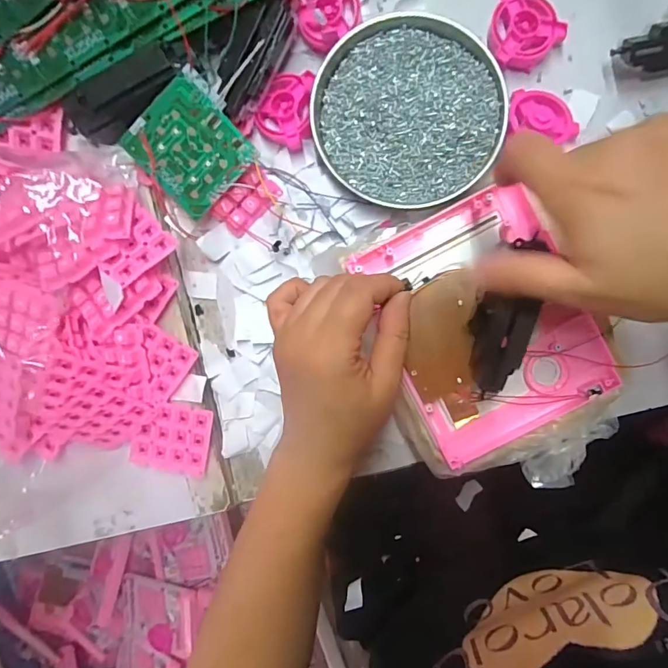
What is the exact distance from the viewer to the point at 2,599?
1.043m

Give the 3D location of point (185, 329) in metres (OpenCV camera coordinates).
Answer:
(-0.110, -0.002, 0.366)

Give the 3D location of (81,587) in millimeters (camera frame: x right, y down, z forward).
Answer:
(-507, 524, 977)

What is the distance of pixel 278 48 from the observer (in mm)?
336

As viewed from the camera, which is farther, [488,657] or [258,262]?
[258,262]

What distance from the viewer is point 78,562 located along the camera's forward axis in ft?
3.219

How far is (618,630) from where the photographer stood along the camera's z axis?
0.645 ft

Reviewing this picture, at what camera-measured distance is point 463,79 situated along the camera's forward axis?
32.7 cm

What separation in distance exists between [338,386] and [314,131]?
0.643 ft

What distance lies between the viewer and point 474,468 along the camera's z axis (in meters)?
0.302

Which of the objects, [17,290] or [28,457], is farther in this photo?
[28,457]

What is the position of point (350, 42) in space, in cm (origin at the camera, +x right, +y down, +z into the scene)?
(1.5, -21.0, 33.7)

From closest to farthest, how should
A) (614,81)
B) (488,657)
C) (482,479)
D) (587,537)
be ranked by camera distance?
(488,657) → (614,81) → (587,537) → (482,479)

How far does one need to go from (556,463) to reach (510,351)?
0.341 feet

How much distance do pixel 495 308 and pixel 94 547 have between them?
100.0 centimetres

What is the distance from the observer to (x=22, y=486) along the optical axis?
366 millimetres

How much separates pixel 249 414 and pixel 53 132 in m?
0.254

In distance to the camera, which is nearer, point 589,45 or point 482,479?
point 589,45

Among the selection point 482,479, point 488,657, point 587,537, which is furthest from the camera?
point 482,479

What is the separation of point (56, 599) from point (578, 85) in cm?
125.1

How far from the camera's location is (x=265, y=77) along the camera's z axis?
0.342 metres

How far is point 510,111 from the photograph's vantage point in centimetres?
31.7

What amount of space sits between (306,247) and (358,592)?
327mm
